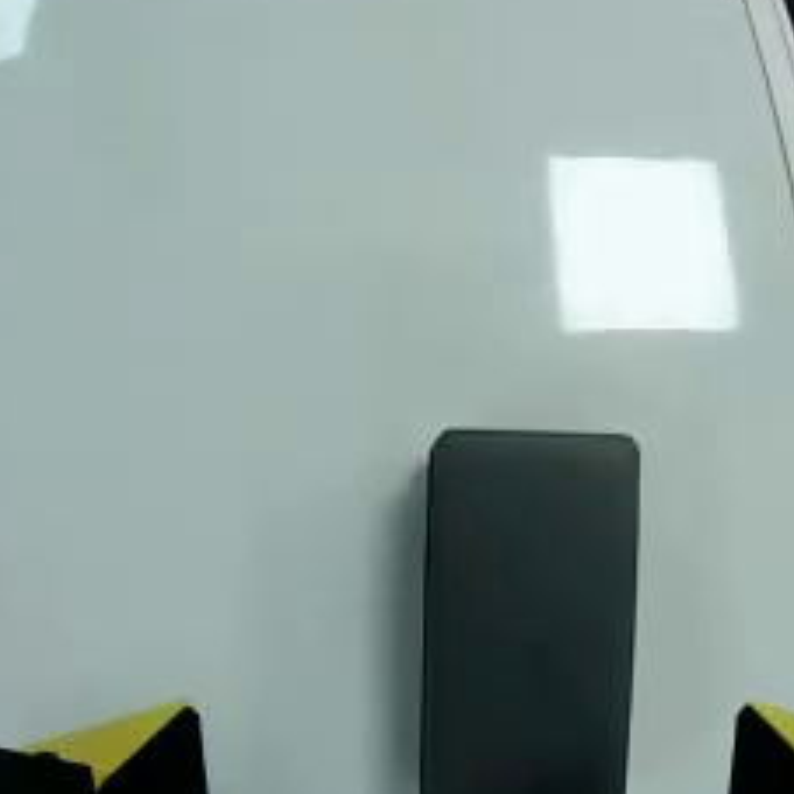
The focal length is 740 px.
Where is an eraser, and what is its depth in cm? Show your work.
Location: (536, 655)
Endpoints: (425, 657), (631, 662)
Apparent span = sqrt((631 - 425)**2 + (662 - 657)**2) = 206 px
Real span ~ 4.6 cm
Depth = focal length * real span / apparent span = 740 * 4.6 / 206 = 16.5 cm
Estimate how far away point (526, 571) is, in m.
0.160
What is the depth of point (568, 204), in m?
0.208
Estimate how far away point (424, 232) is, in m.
0.205
